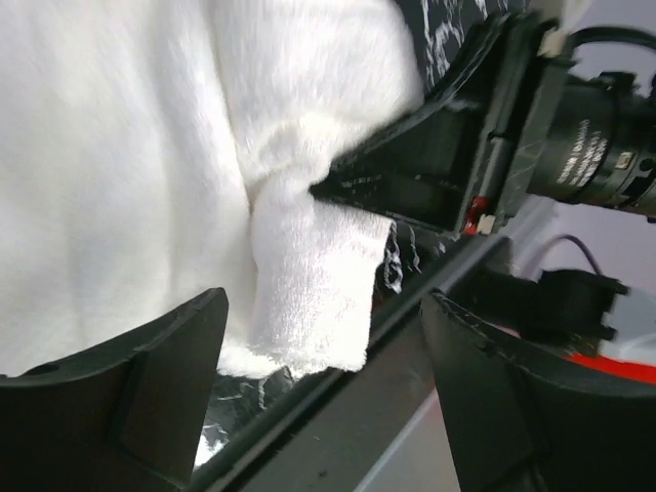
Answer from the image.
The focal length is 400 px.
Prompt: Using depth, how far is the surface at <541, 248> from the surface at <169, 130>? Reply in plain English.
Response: Measured in 3D, the distance from the surface at <541, 248> to the surface at <169, 130> is 25.4 inches.

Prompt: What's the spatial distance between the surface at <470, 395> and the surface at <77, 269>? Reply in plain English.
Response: From the surface at <470, 395> to the surface at <77, 269> it is 7.1 inches.

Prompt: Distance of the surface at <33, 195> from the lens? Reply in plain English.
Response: From where the picture was taken, the surface at <33, 195> is about 6.7 inches away.

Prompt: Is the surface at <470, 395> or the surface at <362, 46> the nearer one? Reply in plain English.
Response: In the comparison between the surface at <470, 395> and the surface at <362, 46>, the closer to the camera is the surface at <470, 395>.

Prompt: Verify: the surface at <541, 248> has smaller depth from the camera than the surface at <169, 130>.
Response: No.

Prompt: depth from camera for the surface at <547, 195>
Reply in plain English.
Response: Measured from the camera, the surface at <547, 195> is 7.8 inches away.

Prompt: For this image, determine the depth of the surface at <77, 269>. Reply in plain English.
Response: Along the camera's viewing axis, the surface at <77, 269> is 7.4 inches out.

